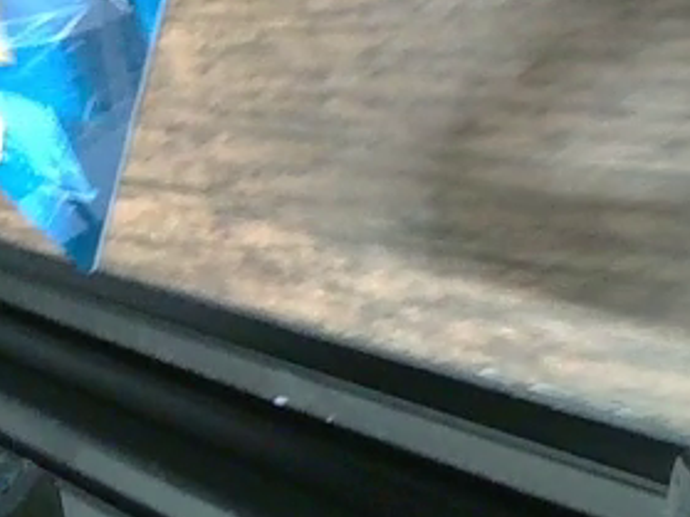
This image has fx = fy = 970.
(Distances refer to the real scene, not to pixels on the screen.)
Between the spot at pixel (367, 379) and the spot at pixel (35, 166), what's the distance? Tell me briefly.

Somewhere around 60 mm.

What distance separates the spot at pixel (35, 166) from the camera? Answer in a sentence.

It's about 147 mm away.

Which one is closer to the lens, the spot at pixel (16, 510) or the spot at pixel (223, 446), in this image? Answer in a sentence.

It looks like the spot at pixel (16, 510) is nearer.

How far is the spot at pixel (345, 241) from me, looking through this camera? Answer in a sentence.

I'd say 113 mm.

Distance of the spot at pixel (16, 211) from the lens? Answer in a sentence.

The spot at pixel (16, 211) sits about 161 mm away.

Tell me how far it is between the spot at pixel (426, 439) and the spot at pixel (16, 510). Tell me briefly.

60 mm

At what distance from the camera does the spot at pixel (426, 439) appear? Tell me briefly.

Roughly 133 mm.

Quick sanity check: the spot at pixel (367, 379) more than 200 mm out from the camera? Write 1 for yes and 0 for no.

0

